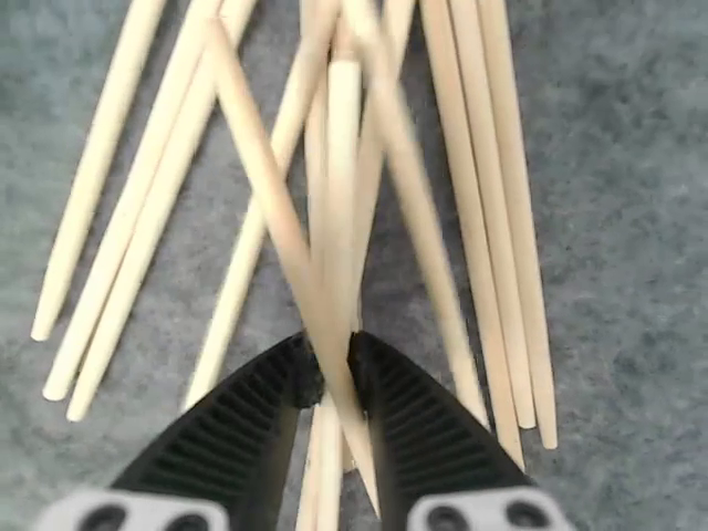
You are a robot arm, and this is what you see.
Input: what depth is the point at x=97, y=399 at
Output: I'd say 14.1 centimeters.
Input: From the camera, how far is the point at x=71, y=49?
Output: That's 11.7 centimeters.
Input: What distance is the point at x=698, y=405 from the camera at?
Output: Maybe 14.2 centimeters.
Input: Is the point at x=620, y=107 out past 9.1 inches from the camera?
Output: no
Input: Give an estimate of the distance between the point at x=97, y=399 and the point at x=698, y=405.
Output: ~17.0 centimeters
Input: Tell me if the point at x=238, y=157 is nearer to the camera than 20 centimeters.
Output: yes
